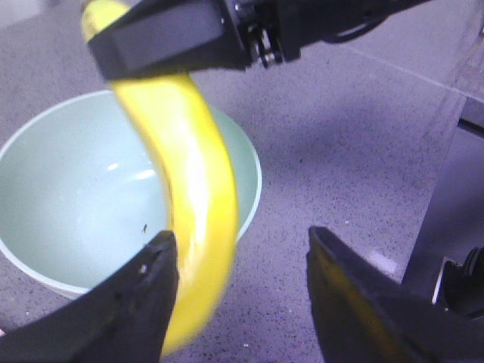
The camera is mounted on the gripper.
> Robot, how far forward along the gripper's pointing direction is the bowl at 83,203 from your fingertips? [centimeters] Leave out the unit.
21.3
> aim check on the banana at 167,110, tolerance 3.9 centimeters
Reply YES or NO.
NO
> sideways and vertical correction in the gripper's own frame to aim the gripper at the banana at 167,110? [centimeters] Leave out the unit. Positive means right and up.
-3.1, 3.8
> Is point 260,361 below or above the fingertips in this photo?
below
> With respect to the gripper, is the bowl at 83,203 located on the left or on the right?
left
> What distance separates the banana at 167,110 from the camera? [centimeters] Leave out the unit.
16.0
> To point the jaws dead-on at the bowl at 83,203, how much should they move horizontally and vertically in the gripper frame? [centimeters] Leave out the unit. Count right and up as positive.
-14.1, -8.0
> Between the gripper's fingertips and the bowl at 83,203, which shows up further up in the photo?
the bowl at 83,203
